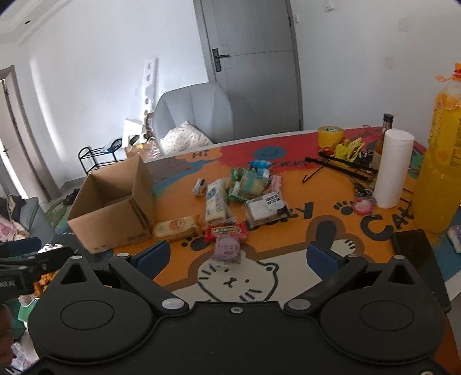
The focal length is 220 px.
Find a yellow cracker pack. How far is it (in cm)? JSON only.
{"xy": [176, 228], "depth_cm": 37.3}
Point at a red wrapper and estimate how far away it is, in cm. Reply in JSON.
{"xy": [226, 231], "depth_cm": 35.5}
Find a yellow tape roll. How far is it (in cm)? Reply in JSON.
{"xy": [330, 137], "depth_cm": 54.3}
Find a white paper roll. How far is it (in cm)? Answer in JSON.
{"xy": [393, 167], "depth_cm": 30.1}
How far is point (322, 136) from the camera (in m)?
0.562
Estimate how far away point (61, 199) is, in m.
2.170
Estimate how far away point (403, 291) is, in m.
0.051
